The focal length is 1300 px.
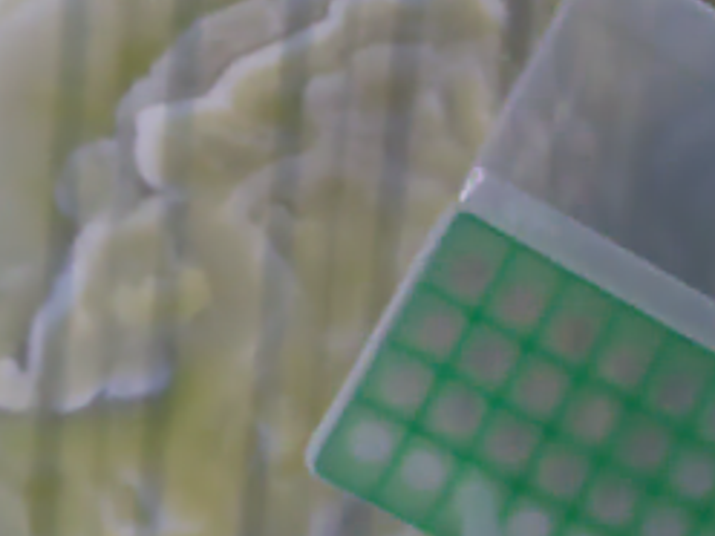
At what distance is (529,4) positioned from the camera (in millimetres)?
471

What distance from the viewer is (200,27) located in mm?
485

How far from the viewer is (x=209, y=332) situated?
504 millimetres

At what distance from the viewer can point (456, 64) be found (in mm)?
477

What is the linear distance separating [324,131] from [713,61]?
0.473 ft

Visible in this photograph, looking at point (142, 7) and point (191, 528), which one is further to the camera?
point (191, 528)

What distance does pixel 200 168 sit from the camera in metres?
0.493

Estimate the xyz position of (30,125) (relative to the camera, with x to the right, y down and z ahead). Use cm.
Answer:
(-11.9, -5.2, 49.7)

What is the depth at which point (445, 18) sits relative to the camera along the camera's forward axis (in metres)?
0.475

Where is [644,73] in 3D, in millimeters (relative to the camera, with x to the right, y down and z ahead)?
(103, -70, 462)

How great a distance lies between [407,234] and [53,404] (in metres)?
0.151

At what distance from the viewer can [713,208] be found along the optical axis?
46.5 cm

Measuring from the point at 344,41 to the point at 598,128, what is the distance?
9.8cm

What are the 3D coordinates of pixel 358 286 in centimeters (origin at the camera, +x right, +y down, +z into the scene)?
(0.1, 0.7, 49.5)

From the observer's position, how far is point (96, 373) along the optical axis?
51.1cm

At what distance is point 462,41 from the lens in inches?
18.72

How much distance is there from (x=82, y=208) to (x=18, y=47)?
6.2cm

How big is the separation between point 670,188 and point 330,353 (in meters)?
0.143

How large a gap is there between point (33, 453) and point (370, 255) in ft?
0.498

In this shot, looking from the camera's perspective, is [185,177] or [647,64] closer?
[647,64]
